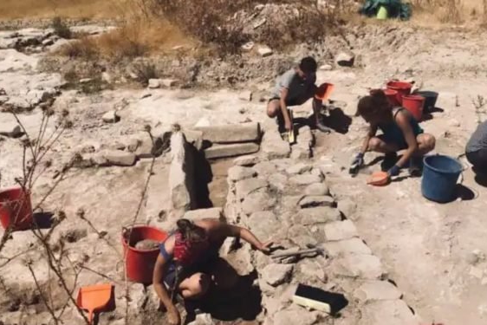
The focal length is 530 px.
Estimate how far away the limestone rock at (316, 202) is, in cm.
483.2
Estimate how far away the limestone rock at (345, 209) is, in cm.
516.4
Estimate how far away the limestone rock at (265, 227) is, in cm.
458.2
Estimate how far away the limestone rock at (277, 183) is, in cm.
527.0
